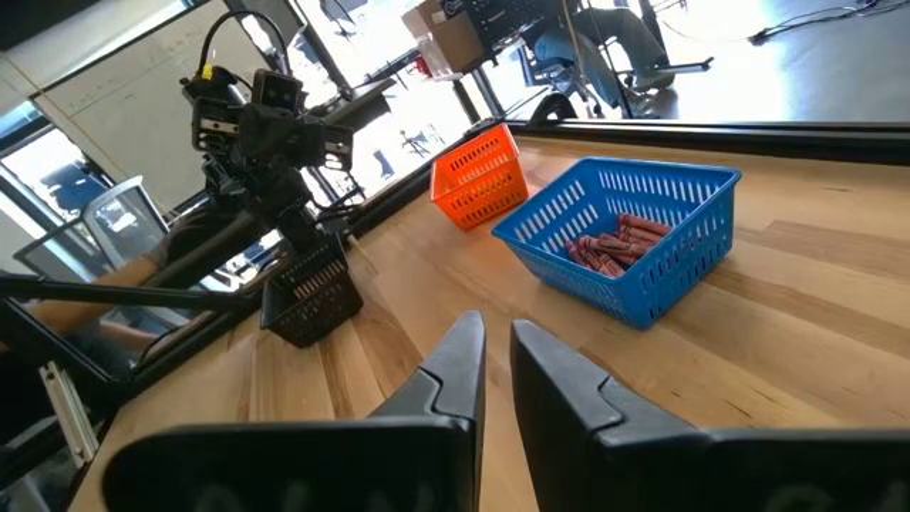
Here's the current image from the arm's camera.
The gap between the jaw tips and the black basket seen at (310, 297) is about 420 mm.
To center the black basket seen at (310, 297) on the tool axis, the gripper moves 175 mm to the left and 158 mm down.
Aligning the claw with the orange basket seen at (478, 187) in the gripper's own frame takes 4 mm to the right and 54 mm down.
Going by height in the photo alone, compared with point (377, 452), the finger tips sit higher.
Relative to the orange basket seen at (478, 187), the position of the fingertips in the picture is lower.
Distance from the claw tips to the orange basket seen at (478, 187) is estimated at 419 mm.
